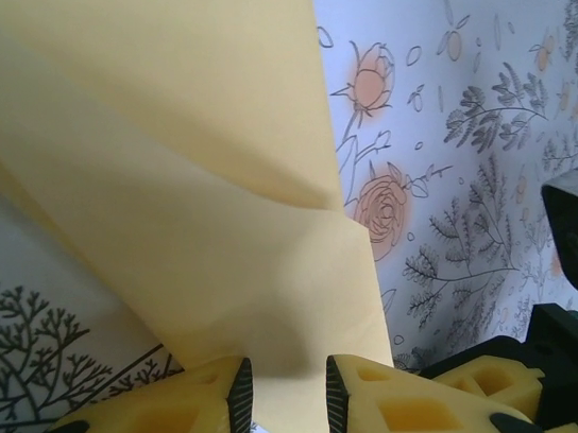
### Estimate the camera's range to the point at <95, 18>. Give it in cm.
6.2 centimeters.

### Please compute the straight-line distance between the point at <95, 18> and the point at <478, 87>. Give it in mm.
139 millimeters.

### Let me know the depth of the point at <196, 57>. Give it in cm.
7.4 centimeters.

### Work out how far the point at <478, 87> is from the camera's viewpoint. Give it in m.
0.157 meters.

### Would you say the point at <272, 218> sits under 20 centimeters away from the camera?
Yes.

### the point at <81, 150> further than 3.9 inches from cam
No.

